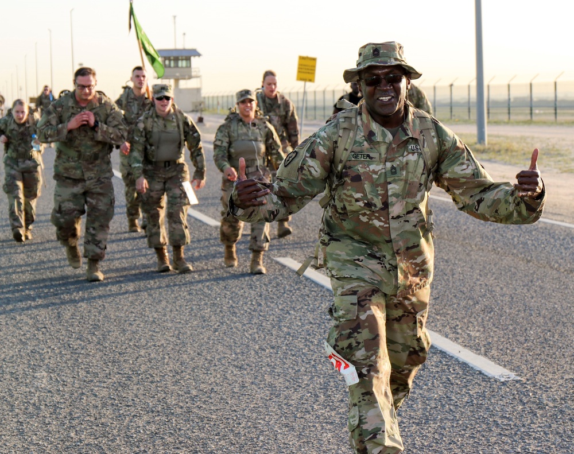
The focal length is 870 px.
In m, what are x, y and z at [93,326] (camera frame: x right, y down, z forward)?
(-1.59, 0.82, 7.14)

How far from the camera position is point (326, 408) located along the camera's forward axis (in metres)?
5.16

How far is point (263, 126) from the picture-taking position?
9.56 meters

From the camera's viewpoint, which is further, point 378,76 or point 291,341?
point 291,341

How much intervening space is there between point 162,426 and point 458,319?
303cm

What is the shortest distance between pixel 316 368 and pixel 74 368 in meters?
1.69

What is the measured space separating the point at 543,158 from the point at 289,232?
42.8 feet

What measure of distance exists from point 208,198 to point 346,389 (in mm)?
10009

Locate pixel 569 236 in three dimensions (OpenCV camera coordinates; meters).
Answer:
(3.45, 0.12, 10.63)

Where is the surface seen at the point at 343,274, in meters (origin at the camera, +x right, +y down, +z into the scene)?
(0.27, 0.23, 4.16)

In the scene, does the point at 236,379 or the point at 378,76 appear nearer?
the point at 378,76

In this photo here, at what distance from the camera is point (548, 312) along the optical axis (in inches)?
282

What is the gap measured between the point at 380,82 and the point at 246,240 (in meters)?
7.06

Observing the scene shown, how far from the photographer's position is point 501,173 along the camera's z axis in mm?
18766

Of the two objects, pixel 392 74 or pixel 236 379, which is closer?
pixel 392 74

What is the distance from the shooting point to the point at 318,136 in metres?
4.19

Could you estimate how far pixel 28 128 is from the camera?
1211 centimetres

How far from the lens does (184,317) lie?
24.2 ft

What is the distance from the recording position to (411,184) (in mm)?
4188

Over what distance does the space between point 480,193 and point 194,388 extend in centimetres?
234

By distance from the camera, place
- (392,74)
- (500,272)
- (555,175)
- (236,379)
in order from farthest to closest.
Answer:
(555,175) > (500,272) > (236,379) > (392,74)

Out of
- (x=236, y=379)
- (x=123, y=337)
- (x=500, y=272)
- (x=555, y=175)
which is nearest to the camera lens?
(x=236, y=379)

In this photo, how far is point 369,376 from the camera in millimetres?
3896
